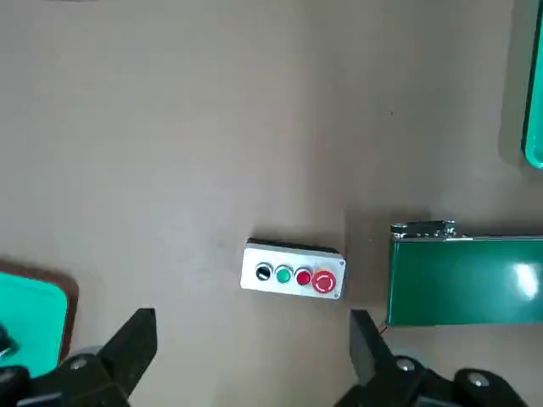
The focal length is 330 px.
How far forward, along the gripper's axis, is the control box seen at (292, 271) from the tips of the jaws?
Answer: 0.378 metres.
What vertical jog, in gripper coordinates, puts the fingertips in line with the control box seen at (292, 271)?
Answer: Down by 0.103 metres.
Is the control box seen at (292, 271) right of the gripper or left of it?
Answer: Right.
